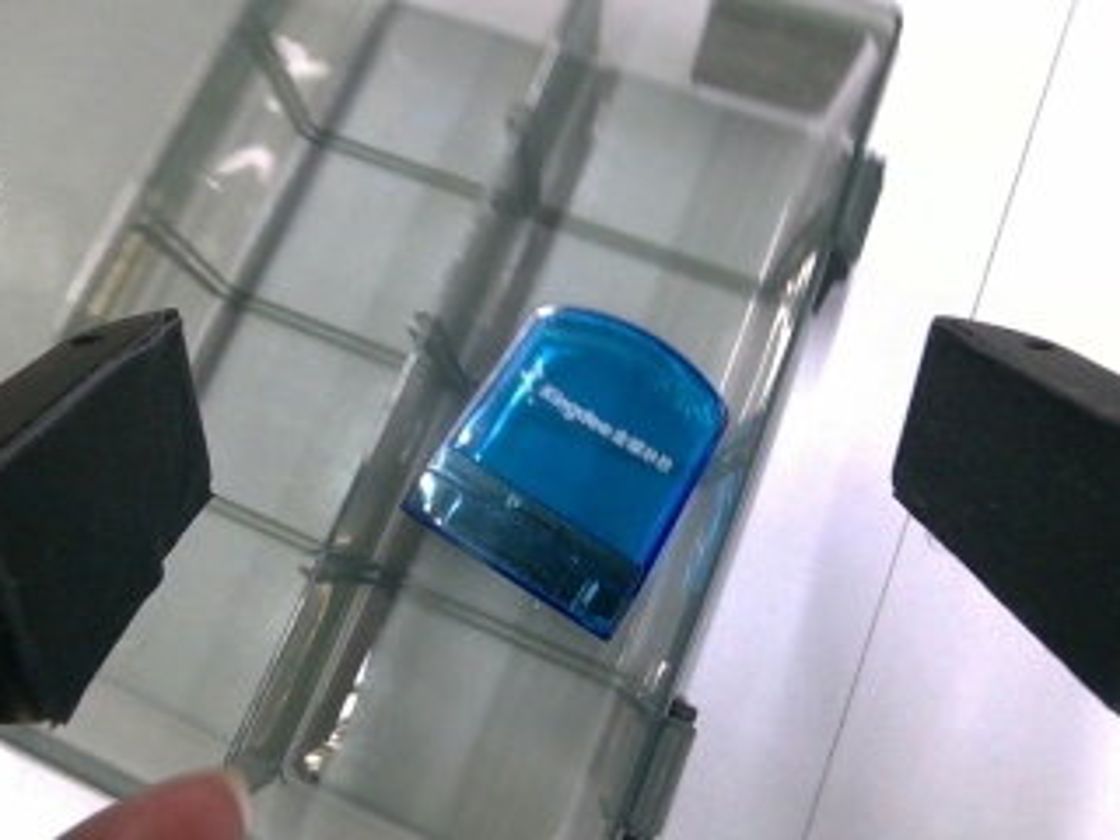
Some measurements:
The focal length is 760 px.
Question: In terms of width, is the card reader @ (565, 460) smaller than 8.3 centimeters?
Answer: Yes.

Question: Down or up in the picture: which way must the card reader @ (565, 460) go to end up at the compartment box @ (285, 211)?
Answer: Up.

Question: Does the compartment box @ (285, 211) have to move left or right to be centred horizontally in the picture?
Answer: Right.

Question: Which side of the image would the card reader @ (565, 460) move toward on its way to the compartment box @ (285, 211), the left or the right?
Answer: Left.

